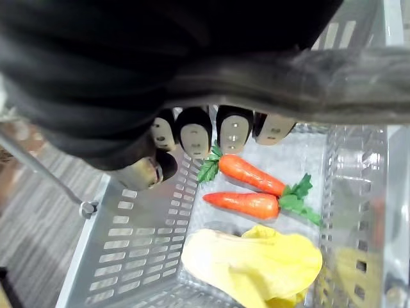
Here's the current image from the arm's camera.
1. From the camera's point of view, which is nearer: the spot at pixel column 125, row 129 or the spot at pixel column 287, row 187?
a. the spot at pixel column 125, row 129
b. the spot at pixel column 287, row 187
a
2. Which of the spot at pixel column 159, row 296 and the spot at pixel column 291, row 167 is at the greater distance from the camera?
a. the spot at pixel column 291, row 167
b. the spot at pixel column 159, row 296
a
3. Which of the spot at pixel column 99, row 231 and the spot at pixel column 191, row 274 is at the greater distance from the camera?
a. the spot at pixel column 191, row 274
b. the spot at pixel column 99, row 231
a
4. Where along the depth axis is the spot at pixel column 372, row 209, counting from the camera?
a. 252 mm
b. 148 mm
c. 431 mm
b
